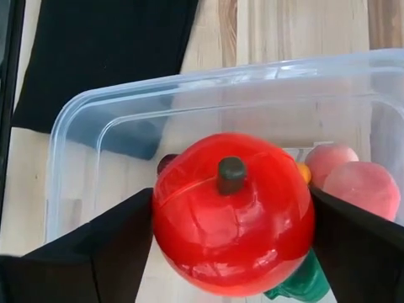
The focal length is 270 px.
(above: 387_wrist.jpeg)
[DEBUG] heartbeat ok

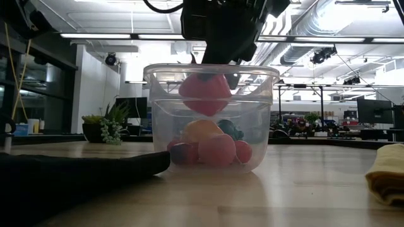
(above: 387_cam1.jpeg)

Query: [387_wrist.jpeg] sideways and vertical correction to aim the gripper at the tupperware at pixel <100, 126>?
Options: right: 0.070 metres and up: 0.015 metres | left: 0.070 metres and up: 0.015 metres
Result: left: 0.070 metres and up: 0.015 metres
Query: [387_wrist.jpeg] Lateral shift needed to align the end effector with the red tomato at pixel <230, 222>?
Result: Left: 0.003 metres
